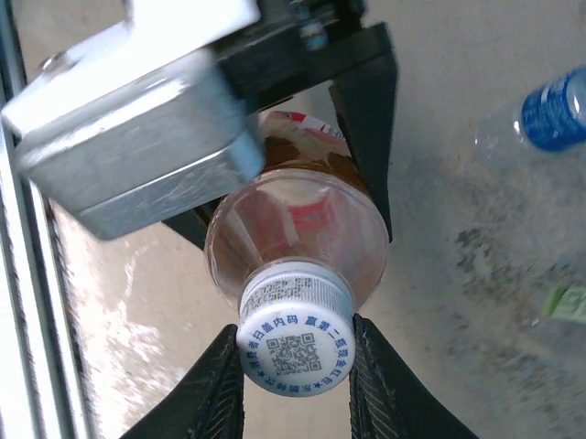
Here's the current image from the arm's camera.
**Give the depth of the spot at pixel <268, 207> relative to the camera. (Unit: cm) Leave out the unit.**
12.5

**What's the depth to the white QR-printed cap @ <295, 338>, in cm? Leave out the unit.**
8.5

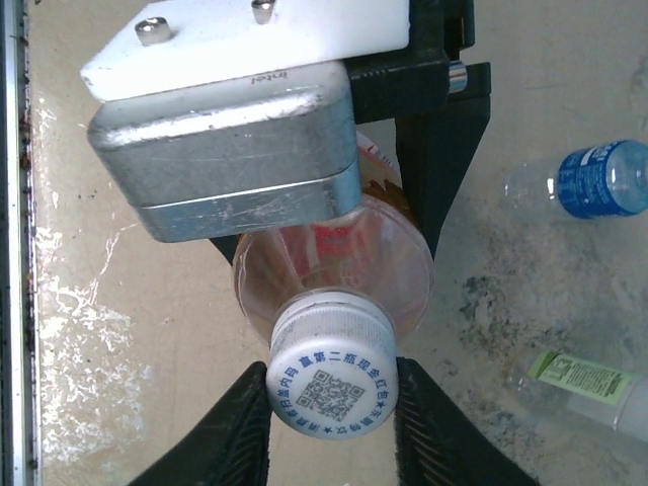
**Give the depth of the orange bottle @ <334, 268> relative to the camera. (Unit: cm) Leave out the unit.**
11.6

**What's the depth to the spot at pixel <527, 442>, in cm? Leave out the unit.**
42.0

